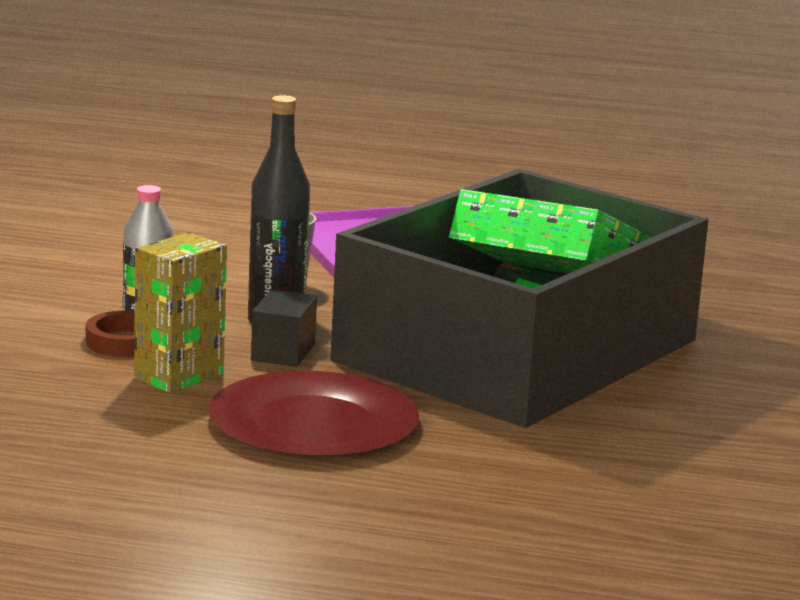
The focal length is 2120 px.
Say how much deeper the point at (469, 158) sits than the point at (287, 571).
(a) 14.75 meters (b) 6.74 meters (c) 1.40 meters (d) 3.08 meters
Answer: (c) 1.40 meters
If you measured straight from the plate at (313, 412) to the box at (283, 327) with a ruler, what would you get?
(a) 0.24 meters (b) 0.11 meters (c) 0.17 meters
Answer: (c) 0.17 meters
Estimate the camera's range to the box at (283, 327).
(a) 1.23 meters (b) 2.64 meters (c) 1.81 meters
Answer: (b) 2.64 meters
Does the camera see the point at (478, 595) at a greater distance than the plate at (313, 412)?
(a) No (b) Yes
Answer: (a) No
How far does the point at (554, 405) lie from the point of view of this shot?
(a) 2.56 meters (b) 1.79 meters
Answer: (a) 2.56 meters
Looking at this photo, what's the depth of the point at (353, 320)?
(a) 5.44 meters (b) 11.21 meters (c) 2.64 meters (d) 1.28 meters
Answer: (c) 2.64 meters
